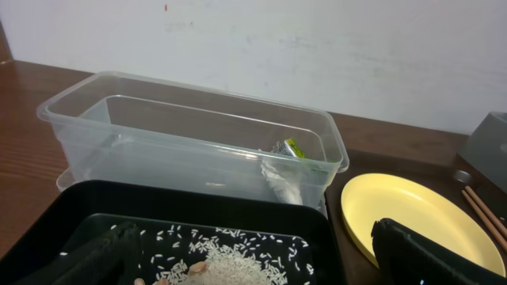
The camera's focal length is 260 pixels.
1. How far left or right should I steer the arm to line up with the plate near x=381, y=196? Report lengths in inches. Answer in JSON. Use signs: + is right.
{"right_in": 7}
2. How far forward is the black tray near x=97, y=204, measured from the fingertips along where the gripper points? Report lengths in inches. Answer in JSON.
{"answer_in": 6}
3. For alignment with the black tray near x=97, y=204, is a left correction of the hand required? Answer in JSON.
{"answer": true}
4. Along the gripper's pointing direction, how far is the fingertip plane from the plate near x=381, y=196? Report lengths in inches. Answer in JSON.
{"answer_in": 9}
